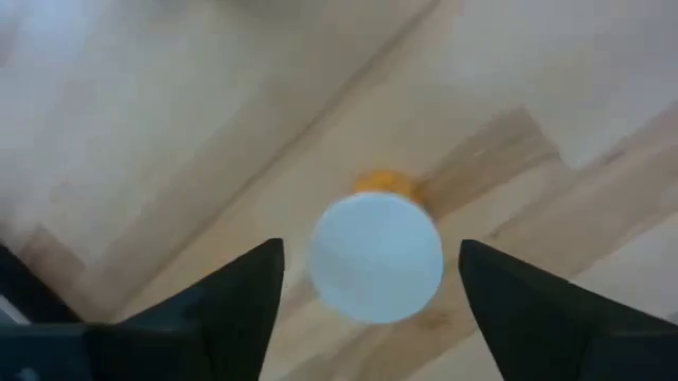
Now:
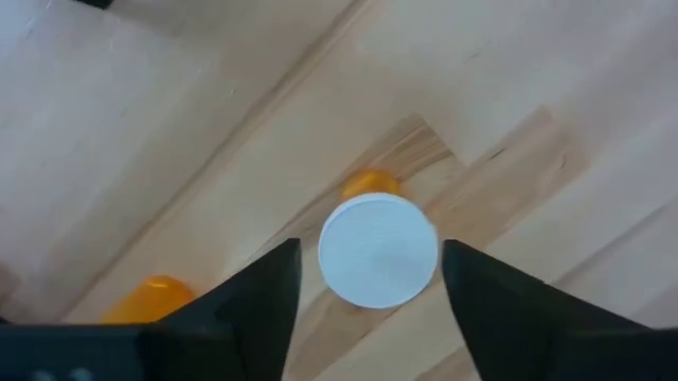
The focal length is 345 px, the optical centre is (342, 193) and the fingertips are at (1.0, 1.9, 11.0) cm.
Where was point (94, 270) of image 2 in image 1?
[155, 262]
